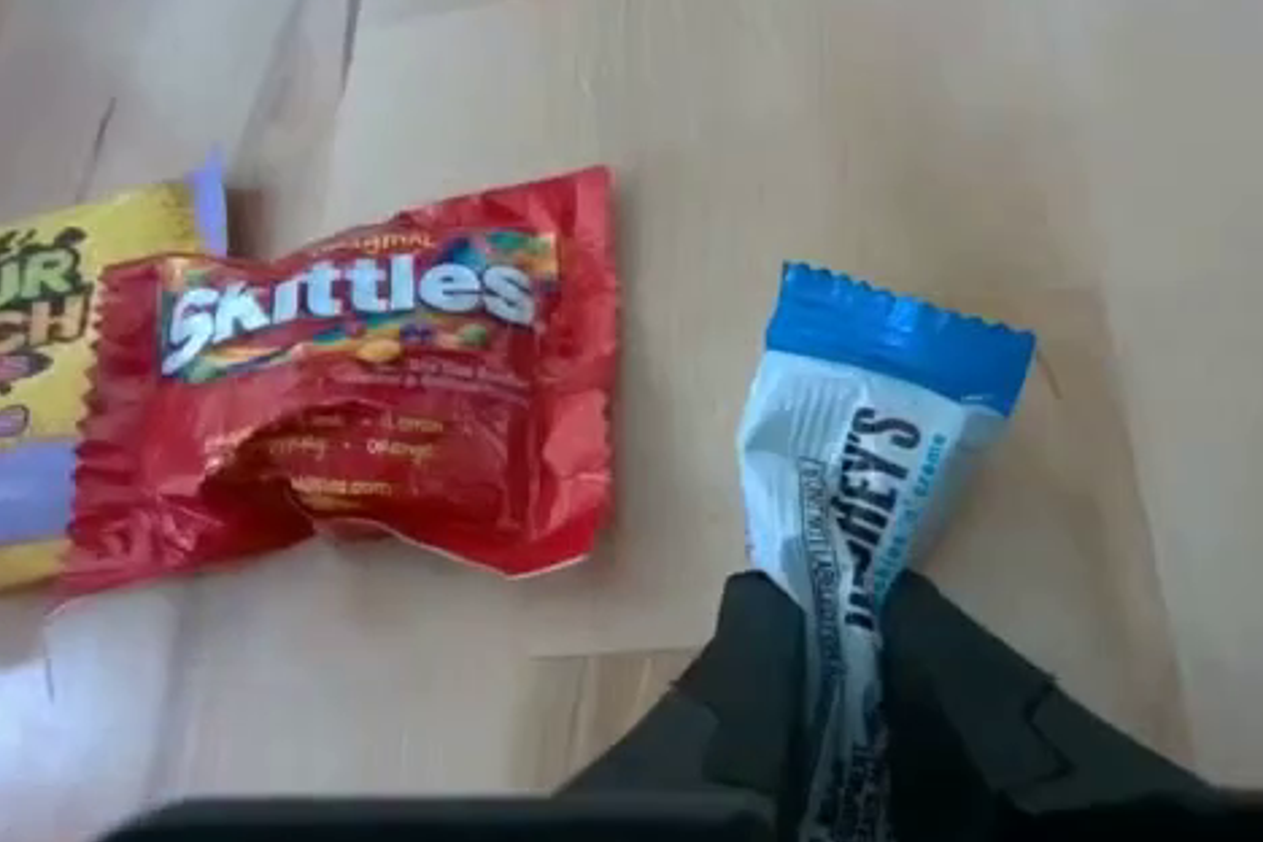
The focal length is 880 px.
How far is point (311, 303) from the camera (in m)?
0.121
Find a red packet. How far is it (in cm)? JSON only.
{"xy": [352, 389], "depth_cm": 11.4}
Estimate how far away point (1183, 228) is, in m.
0.115
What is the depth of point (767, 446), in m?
0.100
